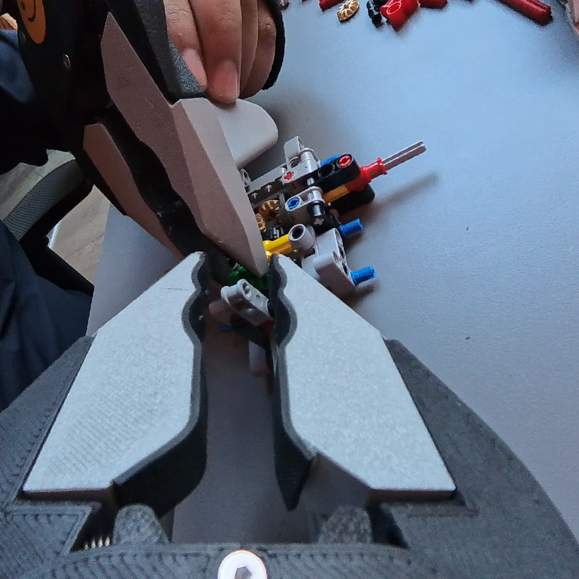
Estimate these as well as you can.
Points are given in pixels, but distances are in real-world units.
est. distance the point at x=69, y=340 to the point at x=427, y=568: 33.8 centimeters
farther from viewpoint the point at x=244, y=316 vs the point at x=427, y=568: the point at x=244, y=316
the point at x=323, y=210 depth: 16.3 centimeters
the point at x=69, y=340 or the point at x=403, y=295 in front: the point at x=403, y=295
